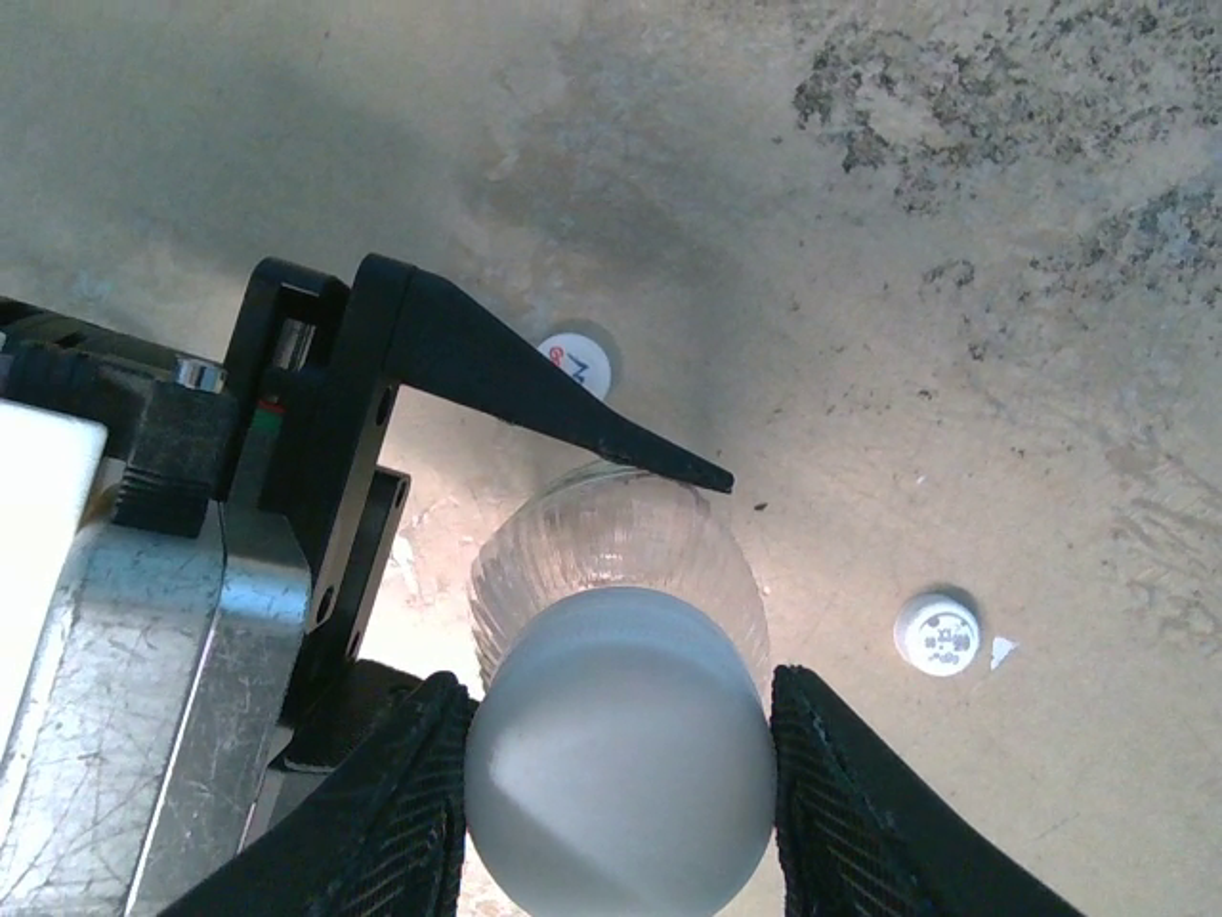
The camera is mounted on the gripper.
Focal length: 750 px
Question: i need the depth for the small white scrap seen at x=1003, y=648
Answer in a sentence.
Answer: The camera is separated from the small white scrap seen at x=1003, y=648 by 29.8 centimeters.

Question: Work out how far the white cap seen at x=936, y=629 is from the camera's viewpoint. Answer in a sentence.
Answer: The white cap seen at x=936, y=629 appears at a camera distance of 28.5 centimeters.

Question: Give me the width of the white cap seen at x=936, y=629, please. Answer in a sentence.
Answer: The estimated width of the white cap seen at x=936, y=629 is 3.1 centimeters.

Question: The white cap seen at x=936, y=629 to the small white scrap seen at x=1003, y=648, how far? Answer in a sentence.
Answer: Going straight from the white cap seen at x=936, y=629 to the small white scrap seen at x=1003, y=648 covers 3.7 centimeters.

